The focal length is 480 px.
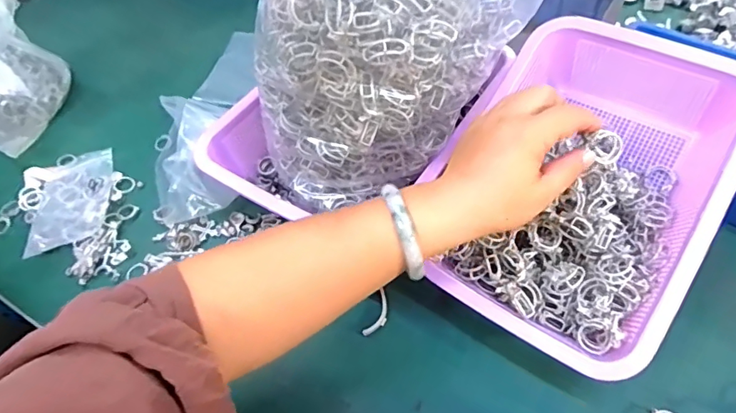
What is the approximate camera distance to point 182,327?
0.265 metres

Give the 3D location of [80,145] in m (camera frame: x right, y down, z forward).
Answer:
(-0.352, -0.075, 0.608)

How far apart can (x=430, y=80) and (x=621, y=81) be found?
202 millimetres

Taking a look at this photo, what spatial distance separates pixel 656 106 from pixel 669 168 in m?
0.058

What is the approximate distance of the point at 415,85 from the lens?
1.103 ft

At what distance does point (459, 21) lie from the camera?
341mm

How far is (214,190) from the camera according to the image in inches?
19.92

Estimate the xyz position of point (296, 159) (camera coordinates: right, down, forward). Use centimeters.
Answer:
(-6.5, -4.4, 44.1)

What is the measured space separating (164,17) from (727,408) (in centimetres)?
82.8

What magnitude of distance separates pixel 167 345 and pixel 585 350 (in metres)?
0.281

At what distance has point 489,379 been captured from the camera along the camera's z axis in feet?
1.258

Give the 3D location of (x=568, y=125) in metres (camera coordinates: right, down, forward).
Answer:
(0.131, -0.053, 0.303)

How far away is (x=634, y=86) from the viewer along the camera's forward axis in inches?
16.52

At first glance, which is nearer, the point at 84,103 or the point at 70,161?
the point at 70,161

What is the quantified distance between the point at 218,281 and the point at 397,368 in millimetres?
177

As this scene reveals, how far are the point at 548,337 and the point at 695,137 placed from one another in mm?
227

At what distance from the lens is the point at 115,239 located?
502mm

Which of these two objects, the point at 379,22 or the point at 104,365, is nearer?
the point at 104,365

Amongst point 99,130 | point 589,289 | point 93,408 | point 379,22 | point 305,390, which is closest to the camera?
point 93,408

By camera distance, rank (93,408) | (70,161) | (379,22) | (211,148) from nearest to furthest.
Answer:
(93,408)
(379,22)
(211,148)
(70,161)

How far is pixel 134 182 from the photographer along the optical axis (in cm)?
54.8

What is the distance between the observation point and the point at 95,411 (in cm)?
22.5

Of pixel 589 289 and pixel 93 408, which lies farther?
pixel 589 289
